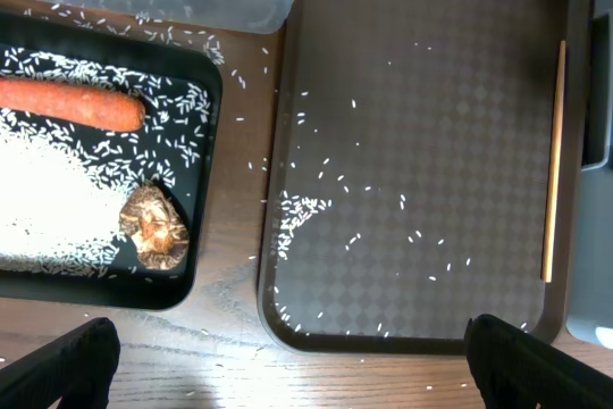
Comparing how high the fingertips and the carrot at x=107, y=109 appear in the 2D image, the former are lower.
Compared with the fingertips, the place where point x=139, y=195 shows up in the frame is higher.
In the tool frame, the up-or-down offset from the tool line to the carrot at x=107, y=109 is 0.018 m up.
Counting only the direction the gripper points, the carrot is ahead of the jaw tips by 0.194 m.
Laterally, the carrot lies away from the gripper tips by 0.132 m to the left.
